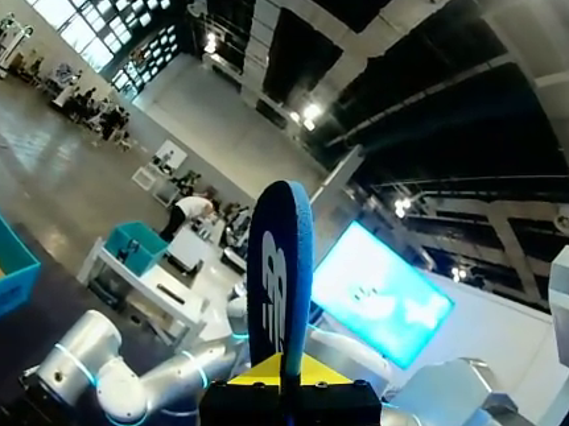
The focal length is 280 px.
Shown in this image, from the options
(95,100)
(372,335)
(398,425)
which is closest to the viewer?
(398,425)

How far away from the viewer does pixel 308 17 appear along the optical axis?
490.6 cm

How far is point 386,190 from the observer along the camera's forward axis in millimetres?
7954

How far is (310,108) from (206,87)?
3.46m

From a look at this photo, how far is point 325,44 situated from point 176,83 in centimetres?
513.4

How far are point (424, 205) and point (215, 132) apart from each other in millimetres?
6430

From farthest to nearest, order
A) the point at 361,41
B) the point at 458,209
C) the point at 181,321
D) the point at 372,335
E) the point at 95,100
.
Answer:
1. the point at 95,100
2. the point at 458,209
3. the point at 361,41
4. the point at 372,335
5. the point at 181,321

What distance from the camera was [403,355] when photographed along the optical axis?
5.553 feet

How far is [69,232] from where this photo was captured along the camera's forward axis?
2507 millimetres

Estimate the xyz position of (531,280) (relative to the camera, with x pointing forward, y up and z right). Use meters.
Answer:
(4.966, -1.489, 6.407)

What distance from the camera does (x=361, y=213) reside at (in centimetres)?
838.3

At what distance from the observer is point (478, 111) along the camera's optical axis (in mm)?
3986

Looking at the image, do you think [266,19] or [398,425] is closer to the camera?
[398,425]

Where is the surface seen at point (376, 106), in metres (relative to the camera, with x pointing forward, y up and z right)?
(5.935, 2.540, 2.106)

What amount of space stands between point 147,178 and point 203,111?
2872mm

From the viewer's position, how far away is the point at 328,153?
8.53 metres

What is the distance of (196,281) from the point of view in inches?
152.54

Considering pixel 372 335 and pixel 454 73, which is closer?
pixel 372 335

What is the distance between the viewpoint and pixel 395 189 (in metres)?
7.58

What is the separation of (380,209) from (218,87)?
6.42 m

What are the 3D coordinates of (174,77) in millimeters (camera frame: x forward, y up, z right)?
(7982, 4592, -3592)

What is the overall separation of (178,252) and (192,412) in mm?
3510

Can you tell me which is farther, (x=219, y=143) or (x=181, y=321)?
(x=219, y=143)
